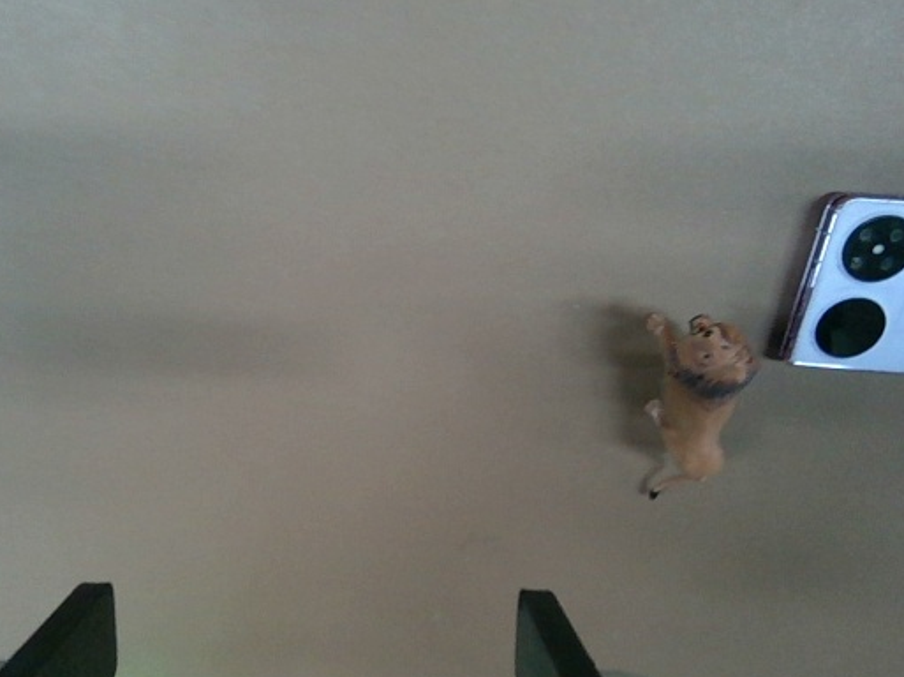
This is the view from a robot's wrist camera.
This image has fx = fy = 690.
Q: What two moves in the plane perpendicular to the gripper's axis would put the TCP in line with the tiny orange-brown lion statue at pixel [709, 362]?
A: Right by 6.4 inches, then up by 2.1 inches.
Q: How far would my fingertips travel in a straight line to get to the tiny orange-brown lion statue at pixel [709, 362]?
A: 8.6 inches.
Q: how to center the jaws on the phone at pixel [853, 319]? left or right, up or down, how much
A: Right by 10.0 inches, then up by 2.8 inches.
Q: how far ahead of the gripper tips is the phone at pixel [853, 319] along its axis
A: 6.9 inches.
